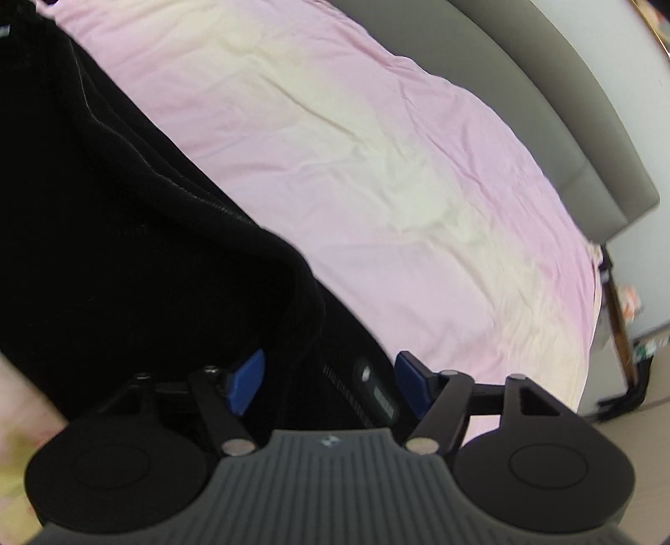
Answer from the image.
Of the spot at pixel (360, 179) and the spot at pixel (314, 65), which has the smaller depth? the spot at pixel (360, 179)
If you measured from the camera, how much farther would the spot at pixel (503, 83) be than the spot at pixel (447, 190)? 24.2 cm
Work out which of the spot at pixel (527, 240) and the spot at pixel (421, 201) is closer to the camera. the spot at pixel (421, 201)
What's the range from the camera to the spot at pixel (541, 55)? 62.5 cm
What's the length of the vector from the spot at pixel (360, 179) to the spot at pixel (314, 65)? 26.1 cm
